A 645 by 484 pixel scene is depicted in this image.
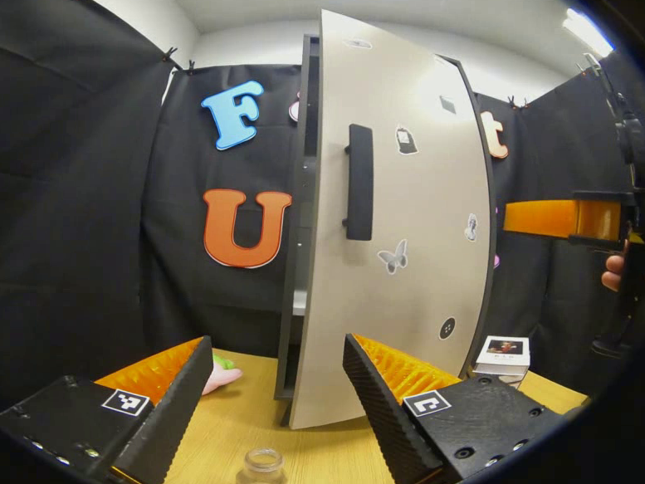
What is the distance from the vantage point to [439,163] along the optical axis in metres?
0.335

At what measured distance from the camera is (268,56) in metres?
1.107

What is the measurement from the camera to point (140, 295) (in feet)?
2.638

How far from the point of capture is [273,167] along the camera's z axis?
2.737ft

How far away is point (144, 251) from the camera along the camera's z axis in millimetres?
792

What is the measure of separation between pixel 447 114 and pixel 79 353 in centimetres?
121.5

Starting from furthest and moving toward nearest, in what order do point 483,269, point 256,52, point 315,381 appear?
1. point 256,52
2. point 483,269
3. point 315,381

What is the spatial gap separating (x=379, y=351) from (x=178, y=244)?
2.809ft

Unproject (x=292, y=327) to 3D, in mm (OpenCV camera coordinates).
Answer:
(-44, 155, 400)

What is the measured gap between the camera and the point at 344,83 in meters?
0.279

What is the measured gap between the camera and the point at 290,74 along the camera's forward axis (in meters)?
0.832

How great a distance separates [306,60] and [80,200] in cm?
75.5

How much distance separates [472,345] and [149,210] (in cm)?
102.0

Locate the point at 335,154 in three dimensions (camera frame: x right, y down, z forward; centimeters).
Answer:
(1.6, -10.7, 27.3)

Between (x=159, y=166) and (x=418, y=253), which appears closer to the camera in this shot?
(x=418, y=253)

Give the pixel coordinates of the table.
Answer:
(322, 452)

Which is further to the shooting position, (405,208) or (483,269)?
(483,269)

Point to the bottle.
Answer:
(261, 476)

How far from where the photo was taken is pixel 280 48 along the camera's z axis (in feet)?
3.655
